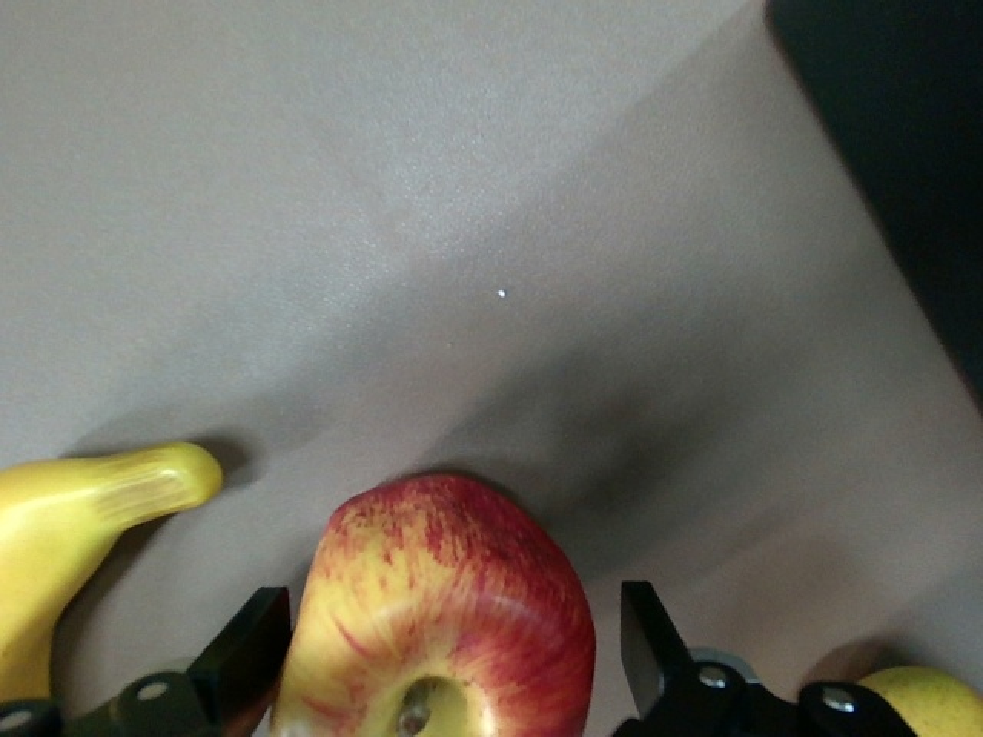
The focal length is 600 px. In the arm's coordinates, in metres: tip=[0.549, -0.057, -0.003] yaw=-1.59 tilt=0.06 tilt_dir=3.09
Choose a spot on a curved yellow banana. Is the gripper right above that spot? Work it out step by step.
Curved yellow banana: at (66, 507)
Where the gripper would land: (458, 600)
Error right in the picture ≈ -0.090 m
Error up in the picture ≈ 0.036 m
Picture right, in the arm's axes = (cos(yaw), sin(yaw)) = (cos(-1.59), sin(-1.59)) = (-0.019, -1.000)
Picture up, in the arm's axes = (-sin(yaw), cos(yaw)) = (1.000, -0.019)
Move = error right × picture right + error up × picture up = -0.090 × (-0.019, -1.000) + 0.036 × (1.000, -0.019) = (0.038, 0.089) m
New position = tip + move = (0.549, -0.057) + (0.038, 0.089) = (0.587, 0.032) m
Distance to move = √(0.038² + 0.089²) = 0.097 m
Lined up (within 0.02 m)? 0.097 ≥ 0.02, so no
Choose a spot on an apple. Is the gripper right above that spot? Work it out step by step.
Apple: at (446, 625)
Where the gripper would land: (458, 600)
Error right in the picture ≈ 0.002 m
Error up in the picture ≈ 0.024 m, after correcting for the viewing angle (in raw pixels, the point is below the landing spot)
Picture right, in the arm's axes = (cos(yaw), sin(yaw)) = (cos(-1.59), sin(-1.59)) = (-0.019, -1.000)
Picture up, in the arm's axes = (-sin(yaw), cos(yaw)) = (1.000, -0.019)
Move = error right × picture right + error up × picture up = 0.002 × (-0.019, -1.000) + 0.024 × (1.000, -0.019) = (0.024, -0.002) m
New position = tip + move = (0.549, -0.057) + (0.024, -0.002) = (0.573, -0.059) m
Distance to move = √(0.024² + (-0.002)²) = 0.024 m
Lined up (within 0.02 m)? 0.024 ≥ 0.02, so no
